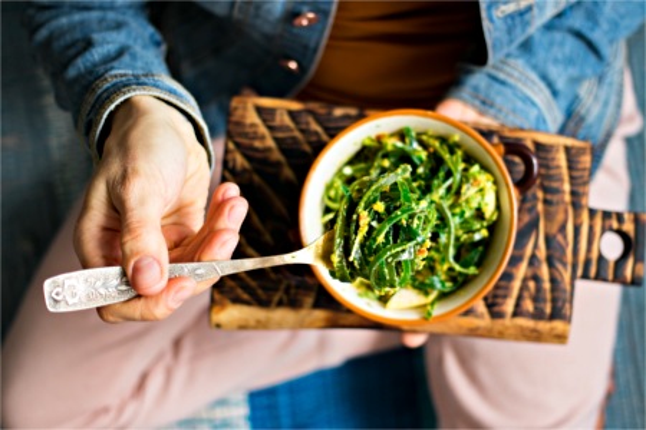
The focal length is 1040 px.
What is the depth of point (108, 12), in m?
0.770
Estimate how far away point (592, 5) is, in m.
0.794
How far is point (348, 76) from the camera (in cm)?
84.6
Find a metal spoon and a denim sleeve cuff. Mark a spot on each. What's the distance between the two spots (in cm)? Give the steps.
Metal spoon: pixel (198, 271), depth ~ 62.7 cm
Denim sleeve cuff: pixel (127, 91), depth ~ 71.1 cm
Difference across the image ~ 13.3 cm
Depth difference = 71.1 - 62.7 = 8.4 cm
Total distance = sqrt(difference across the image**2 + depth difference**2) = sqrt(13.3**2 + 8.4**2) = 15.7 cm
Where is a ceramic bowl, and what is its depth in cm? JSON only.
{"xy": [468, 146], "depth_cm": 69.6}
